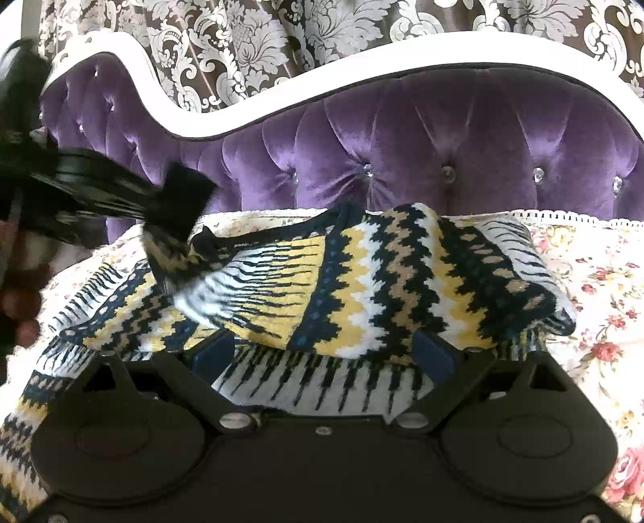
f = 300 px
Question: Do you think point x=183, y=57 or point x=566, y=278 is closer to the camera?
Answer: point x=566, y=278

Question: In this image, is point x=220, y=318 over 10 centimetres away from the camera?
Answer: yes

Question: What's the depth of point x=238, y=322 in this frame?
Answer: 18.6 centimetres

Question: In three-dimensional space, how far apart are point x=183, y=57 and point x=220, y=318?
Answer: 45.8 centimetres

